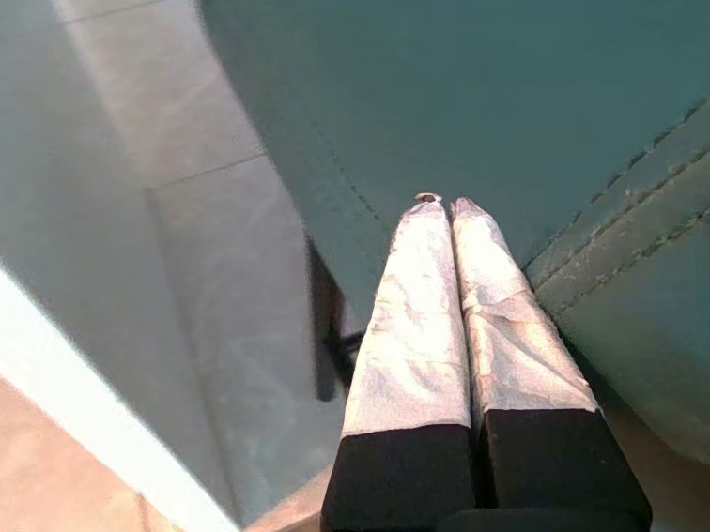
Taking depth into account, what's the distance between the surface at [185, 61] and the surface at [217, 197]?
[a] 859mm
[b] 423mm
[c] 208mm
b
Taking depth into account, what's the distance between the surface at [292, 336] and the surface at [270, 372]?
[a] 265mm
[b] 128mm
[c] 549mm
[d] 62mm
d
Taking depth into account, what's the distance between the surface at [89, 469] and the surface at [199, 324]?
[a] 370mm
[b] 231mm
b
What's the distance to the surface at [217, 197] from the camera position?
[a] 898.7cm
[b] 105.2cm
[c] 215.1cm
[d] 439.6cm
b
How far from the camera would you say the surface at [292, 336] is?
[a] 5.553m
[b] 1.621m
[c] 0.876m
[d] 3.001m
c
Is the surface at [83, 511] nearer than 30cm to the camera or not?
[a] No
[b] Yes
a
